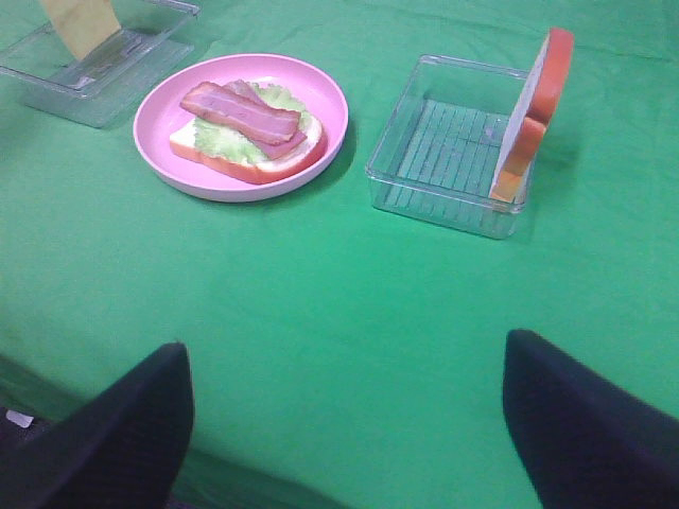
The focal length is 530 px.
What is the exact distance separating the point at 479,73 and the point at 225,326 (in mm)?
362

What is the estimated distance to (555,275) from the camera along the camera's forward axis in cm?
42.8

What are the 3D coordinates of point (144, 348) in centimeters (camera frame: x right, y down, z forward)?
(-14.2, 8.2, 38.9)

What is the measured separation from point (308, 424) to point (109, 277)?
0.20 m

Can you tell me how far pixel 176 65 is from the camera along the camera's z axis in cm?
61.7

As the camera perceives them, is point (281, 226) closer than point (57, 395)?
No

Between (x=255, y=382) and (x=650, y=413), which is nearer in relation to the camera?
(x=650, y=413)

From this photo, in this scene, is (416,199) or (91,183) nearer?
(416,199)

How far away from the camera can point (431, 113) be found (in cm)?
56.4

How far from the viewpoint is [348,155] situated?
0.52m

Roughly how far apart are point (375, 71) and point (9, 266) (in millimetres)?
416

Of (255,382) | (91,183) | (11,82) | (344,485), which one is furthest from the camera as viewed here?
(11,82)

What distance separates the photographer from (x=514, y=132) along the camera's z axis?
17.09 inches

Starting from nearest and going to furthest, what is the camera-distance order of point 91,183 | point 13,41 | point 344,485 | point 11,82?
point 344,485 → point 91,183 → point 11,82 → point 13,41

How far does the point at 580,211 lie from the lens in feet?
1.55

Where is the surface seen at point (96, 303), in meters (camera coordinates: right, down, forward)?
(-0.188, 0.052, 0.413)

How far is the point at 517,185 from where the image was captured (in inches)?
17.46

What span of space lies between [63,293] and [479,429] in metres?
0.33

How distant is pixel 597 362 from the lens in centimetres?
37.9

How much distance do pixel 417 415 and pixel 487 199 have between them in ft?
0.58

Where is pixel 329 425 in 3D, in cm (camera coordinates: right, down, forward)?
(-0.6, 12.6, 35.2)

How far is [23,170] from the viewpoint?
1.663ft

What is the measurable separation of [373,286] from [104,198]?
0.26 m
